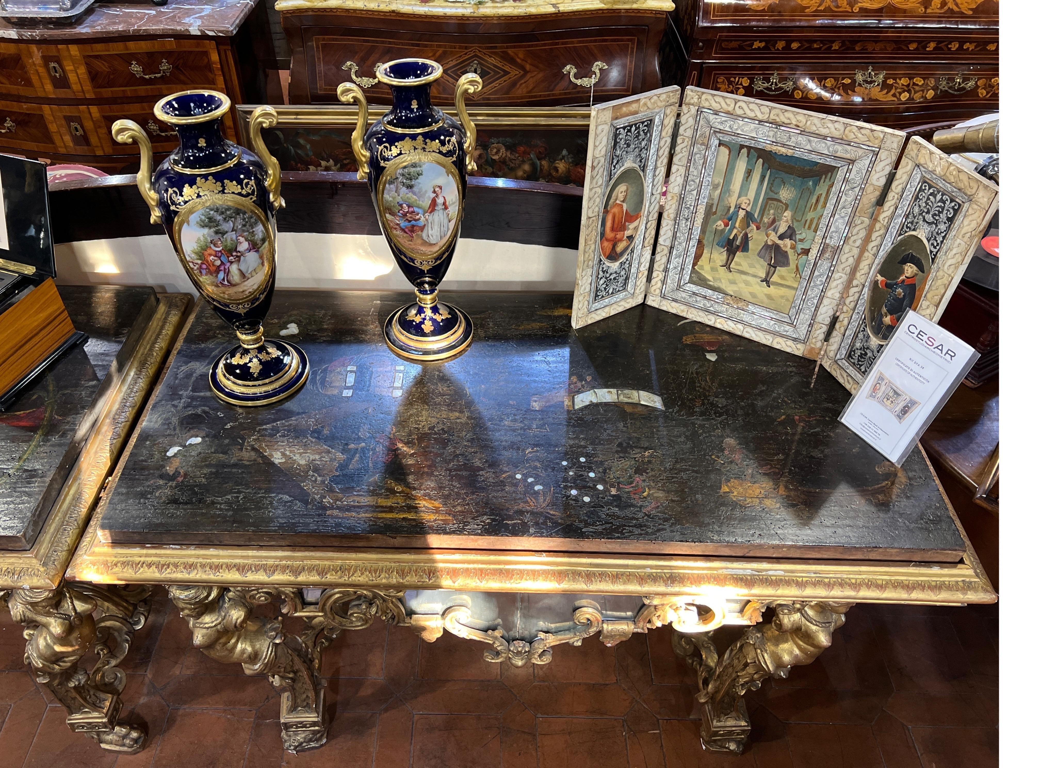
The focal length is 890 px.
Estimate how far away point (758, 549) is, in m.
0.969
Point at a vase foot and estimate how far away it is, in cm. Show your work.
Location: (259, 373)
Opposite edges: (209, 383), (309, 363)
Span in pixels = √((309 - 209)² + (383 - 363)²) = 102 px
Physical span ≈ 12.8 cm
Depth = focal length × physical span / span in pixels = 890 × 12.8 / 102 = 111.7 cm
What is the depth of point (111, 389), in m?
1.139
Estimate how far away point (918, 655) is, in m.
1.423
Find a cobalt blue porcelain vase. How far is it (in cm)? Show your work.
Location: (221, 234)
Opposite edges: (184, 90), (268, 403)
Span in pixels = √((268 - 184)² + (403 - 90)²) = 324 px
Physical span ≈ 35.4 cm
Depth = focal length × physical span / span in pixels = 890 × 35.4 / 324 = 97.2 cm
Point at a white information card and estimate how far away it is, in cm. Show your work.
Location: (907, 386)
Opposite edges: (869, 442), (945, 330)
Span in pixels = √((945 - 869)² + (442 - 330)²) = 135 px
Physical span ≈ 15.0 cm
Depth = focal length × physical span / span in pixels = 890 × 15.0 / 135 = 98.9 cm
